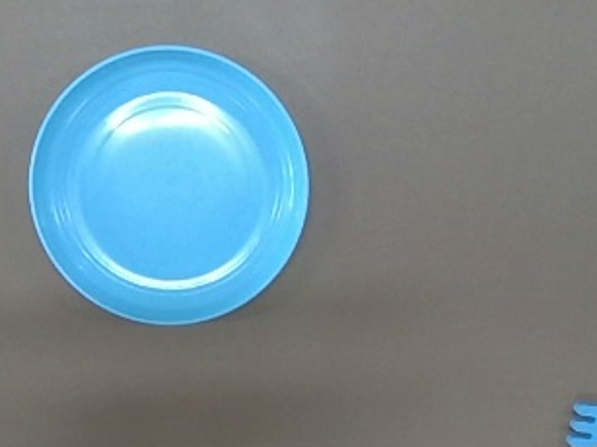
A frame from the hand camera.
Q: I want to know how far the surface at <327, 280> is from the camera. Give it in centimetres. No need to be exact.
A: 58 cm
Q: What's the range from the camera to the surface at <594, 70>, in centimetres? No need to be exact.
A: 59 cm
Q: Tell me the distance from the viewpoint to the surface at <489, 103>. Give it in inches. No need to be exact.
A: 23 in
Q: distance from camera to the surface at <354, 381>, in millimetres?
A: 588 mm
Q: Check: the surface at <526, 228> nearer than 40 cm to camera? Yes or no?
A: no
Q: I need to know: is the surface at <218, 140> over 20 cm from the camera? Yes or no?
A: yes
